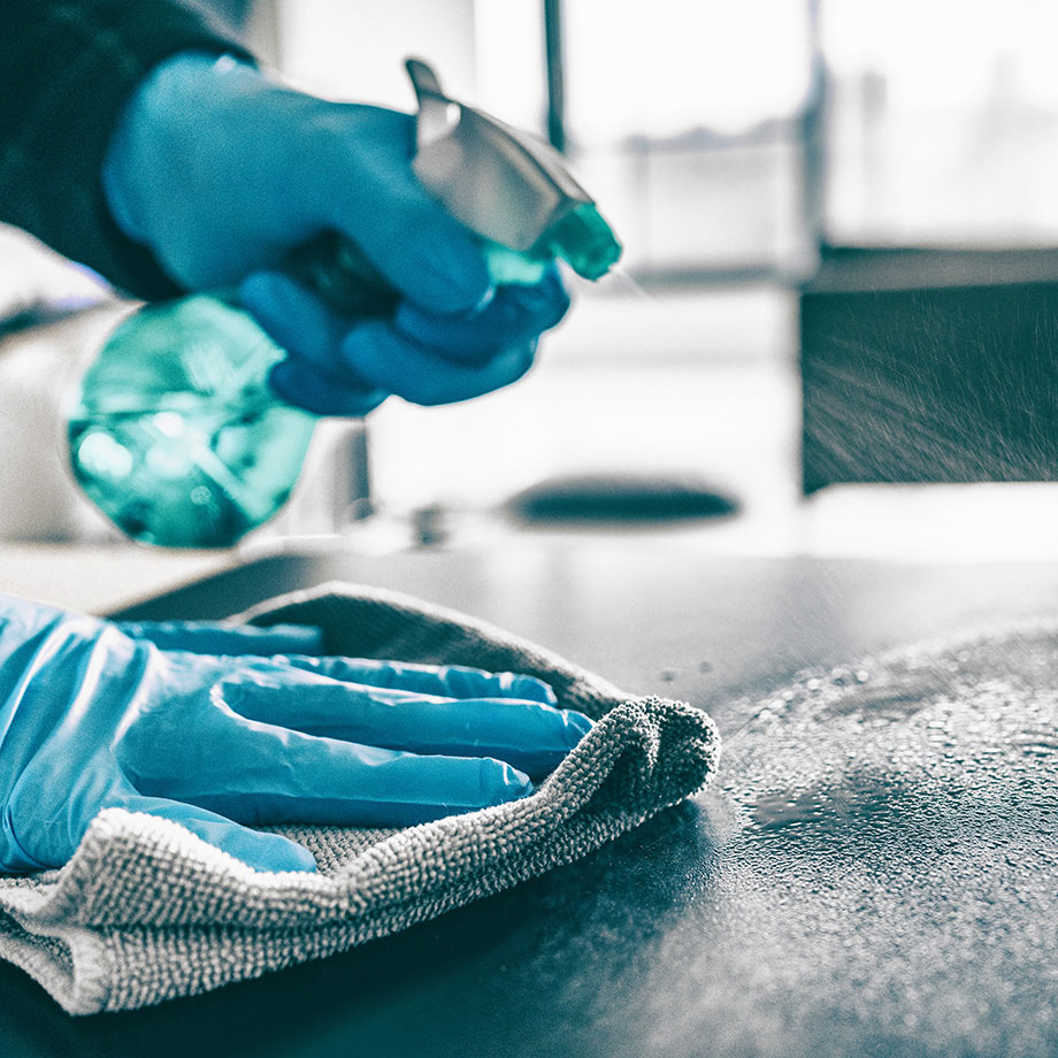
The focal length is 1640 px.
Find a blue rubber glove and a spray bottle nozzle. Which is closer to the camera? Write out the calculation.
Blue rubber glove: pixel (303, 184), depth: about 58.3 cm
Spray bottle nozzle: pixel (506, 183), depth: about 50.5 cm
Comparison: 50.5 < 58.3
Answer: spray bottle nozzle
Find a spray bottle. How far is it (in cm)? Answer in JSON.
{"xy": [215, 363], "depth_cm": 58.3}
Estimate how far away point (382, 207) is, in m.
0.549
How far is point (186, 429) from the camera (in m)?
0.582
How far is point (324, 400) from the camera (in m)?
0.606
